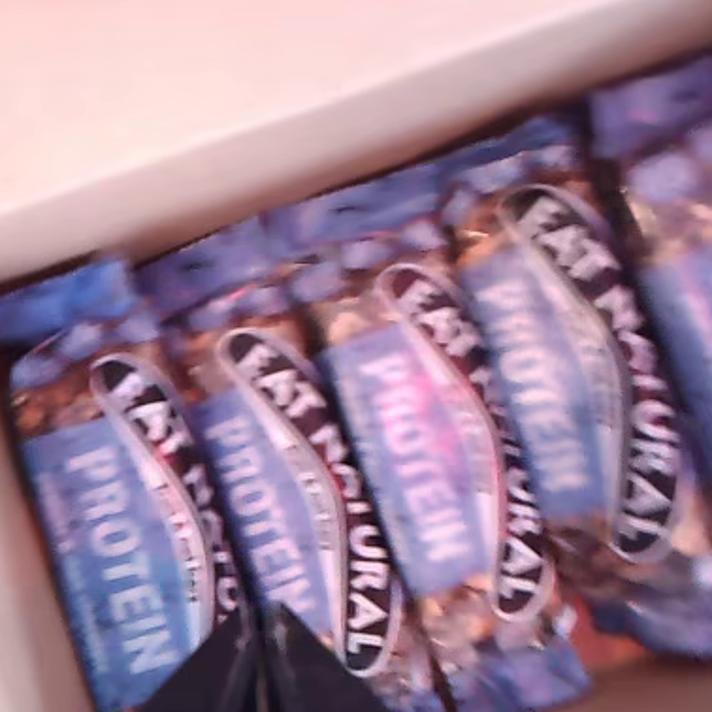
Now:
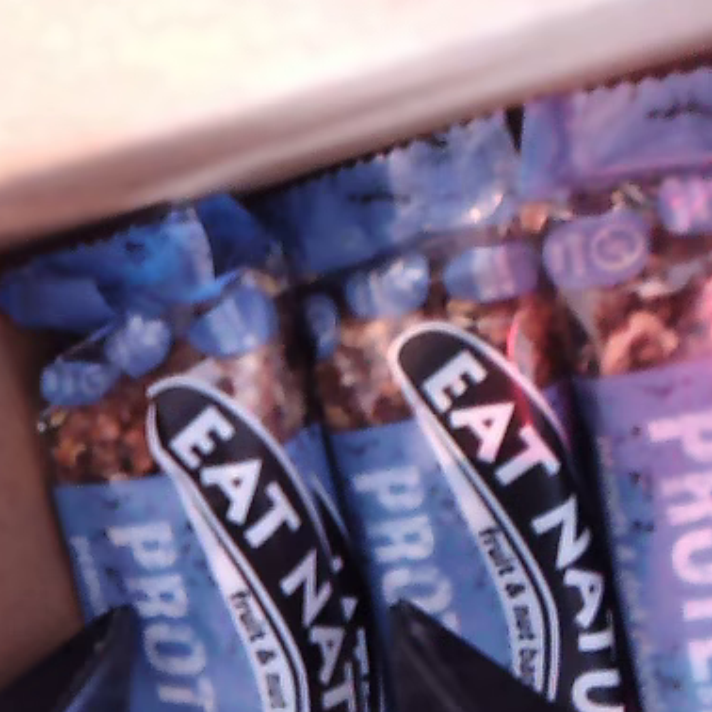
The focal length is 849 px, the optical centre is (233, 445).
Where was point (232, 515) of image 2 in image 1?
[150, 436]
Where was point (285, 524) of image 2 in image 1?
[180, 443]
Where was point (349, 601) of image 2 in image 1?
[215, 504]
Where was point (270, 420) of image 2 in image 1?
[161, 382]
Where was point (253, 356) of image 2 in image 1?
[147, 345]
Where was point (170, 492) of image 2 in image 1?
[109, 427]
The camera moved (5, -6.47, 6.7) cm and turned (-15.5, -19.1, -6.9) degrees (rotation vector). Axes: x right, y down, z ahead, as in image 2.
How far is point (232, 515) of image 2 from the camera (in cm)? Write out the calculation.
In image 1: (150, 436)
Lens distortion: small
Corrected for the turn = (150, 436) rotated by (15.5, 19.1, 6.9) degrees = (457, 202)
Parallax in y = 202 − 515 = -313 px
Pixels from centre = 202 − 445 = -243 px
Depth = (focal length × move down − pixels from centre × move ahead) ÷ parallax = (849 × (-6.47) − (-243) × 6.7) ÷ (-313) = (-5493.03 − (-1628.1)) ÷ (-313) = -3864.93 ÷ (-313) = 12.3 cm
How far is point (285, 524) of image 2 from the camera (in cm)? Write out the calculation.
In image 1: (180, 443)
Lens distortion: small
Corrected for the turn = (180, 443) rotated by (15.5, 19.1, 6.9) degrees = (489, 212)
Parallax in y = 212 − 524 = -312 px
Pixels from centre = 212 − 445 = -233 px
Depth = (focal length × move down − pixels from centre × move ahead) ÷ parallax = (849 × (-6.47) − (-233) × 6.7) ÷ (-312) = (-5493.03 − (-1561.1)) ÷ (-312) = -3931.93 ÷ (-312) = 12.6 cm
